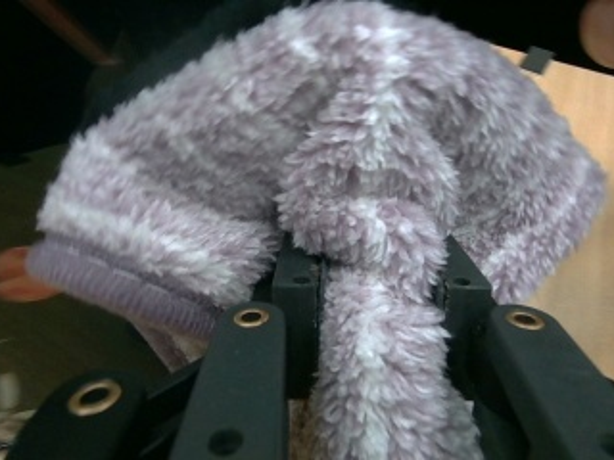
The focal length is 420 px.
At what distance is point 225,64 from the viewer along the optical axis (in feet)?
0.282

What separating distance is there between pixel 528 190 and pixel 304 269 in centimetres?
5.7

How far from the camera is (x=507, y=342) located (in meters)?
0.063

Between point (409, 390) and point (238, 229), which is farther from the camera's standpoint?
point (238, 229)

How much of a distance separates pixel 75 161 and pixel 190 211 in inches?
1.09

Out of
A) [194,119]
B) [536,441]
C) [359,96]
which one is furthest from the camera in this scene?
[194,119]

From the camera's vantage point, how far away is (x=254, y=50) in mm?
85

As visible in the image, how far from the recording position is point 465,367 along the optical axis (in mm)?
77

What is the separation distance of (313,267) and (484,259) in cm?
4.4

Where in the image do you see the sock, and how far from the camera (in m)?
(338,152), 0.083 m

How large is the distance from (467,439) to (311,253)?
0.145 feet

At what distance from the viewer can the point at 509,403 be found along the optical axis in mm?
63

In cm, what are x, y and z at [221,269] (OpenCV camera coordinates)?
(-1.9, 0.9, 9.3)

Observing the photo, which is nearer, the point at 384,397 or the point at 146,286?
the point at 384,397

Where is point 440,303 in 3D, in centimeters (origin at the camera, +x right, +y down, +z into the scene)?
(2.6, 1.4, 8.0)

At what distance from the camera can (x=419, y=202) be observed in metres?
0.086

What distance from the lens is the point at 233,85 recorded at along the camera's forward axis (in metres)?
0.085

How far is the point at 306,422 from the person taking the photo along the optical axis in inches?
2.97
